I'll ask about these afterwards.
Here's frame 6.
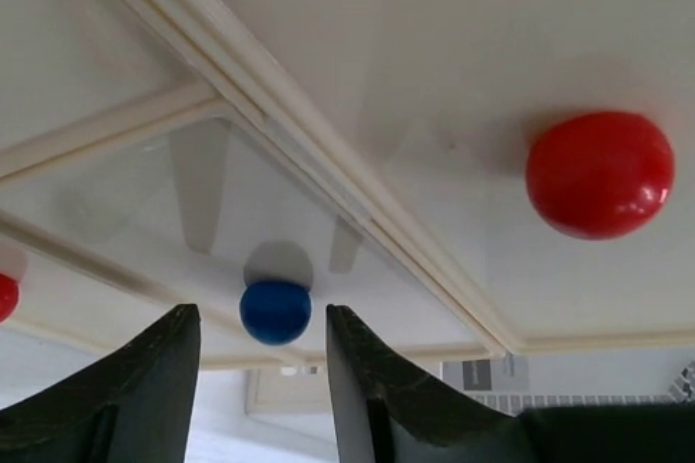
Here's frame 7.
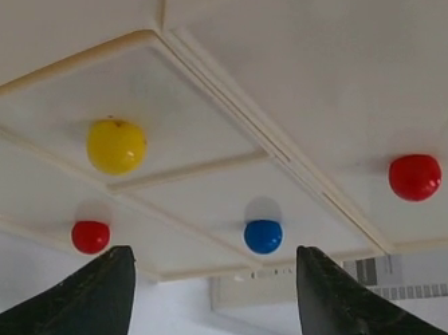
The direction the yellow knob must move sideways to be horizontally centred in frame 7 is right.
